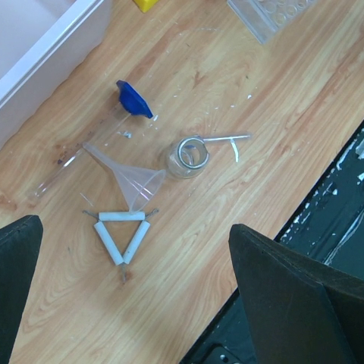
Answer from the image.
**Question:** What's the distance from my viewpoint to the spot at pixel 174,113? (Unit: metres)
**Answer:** approximately 0.416 metres

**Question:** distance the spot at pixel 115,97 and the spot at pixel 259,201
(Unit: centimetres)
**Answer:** approximately 22.3 centimetres

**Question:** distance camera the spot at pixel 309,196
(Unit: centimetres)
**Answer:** approximately 44.9 centimetres

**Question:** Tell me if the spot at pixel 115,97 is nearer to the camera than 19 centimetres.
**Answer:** no

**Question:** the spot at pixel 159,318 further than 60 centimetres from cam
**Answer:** no

